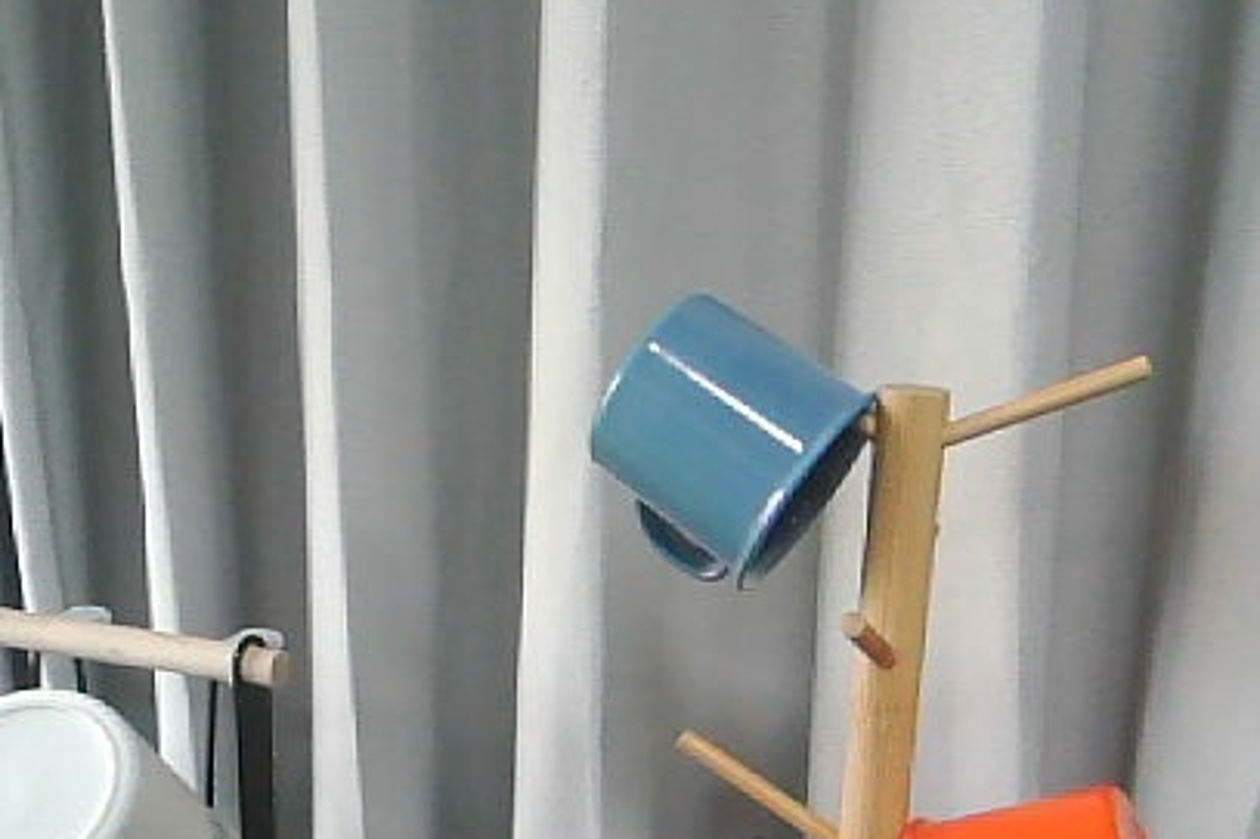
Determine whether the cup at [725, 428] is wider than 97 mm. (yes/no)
No.

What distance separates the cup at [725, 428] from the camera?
46.2 cm.

